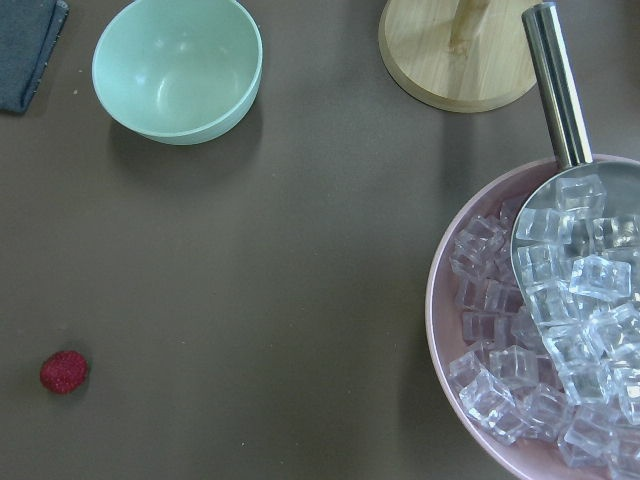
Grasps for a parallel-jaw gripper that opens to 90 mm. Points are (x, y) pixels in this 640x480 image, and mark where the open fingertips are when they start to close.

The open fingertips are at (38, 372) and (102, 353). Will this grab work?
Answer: Yes

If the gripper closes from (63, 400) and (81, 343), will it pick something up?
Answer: Yes

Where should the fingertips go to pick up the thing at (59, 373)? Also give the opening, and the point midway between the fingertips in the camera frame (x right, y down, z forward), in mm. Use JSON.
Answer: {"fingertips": [[71, 406], [74, 337]], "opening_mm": 52, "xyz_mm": [-191, 102, 355]}

